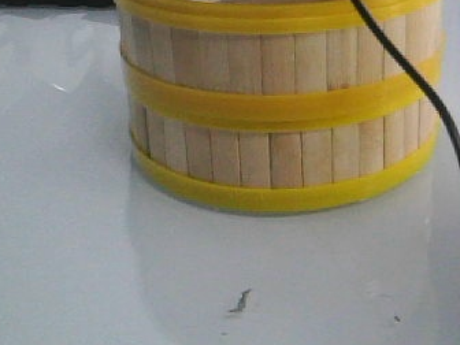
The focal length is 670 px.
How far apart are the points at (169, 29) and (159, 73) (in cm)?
3.1
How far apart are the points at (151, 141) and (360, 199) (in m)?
0.135
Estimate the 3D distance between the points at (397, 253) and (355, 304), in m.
0.046
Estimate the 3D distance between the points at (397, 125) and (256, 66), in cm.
9.9
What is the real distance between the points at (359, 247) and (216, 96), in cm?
11.7
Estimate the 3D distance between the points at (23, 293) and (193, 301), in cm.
8.7
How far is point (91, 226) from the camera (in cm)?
39.7
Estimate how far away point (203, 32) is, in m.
0.361
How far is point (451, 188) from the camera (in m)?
0.432
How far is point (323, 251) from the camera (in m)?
0.375
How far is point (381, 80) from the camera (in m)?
0.387
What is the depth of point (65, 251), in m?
0.375
